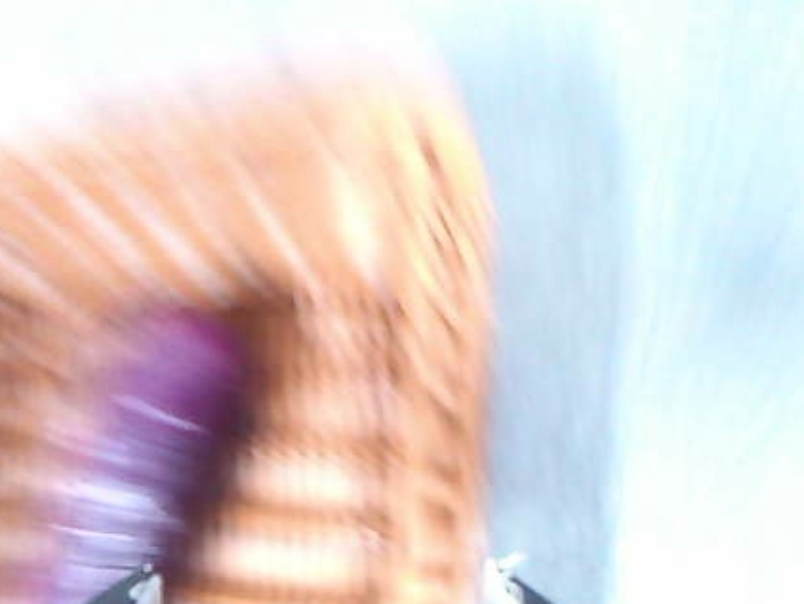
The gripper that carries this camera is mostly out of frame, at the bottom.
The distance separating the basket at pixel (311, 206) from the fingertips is 11.8 centimeters.
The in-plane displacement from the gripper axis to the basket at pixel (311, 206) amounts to 0.6 centimeters to the left and 4.4 centimeters up.
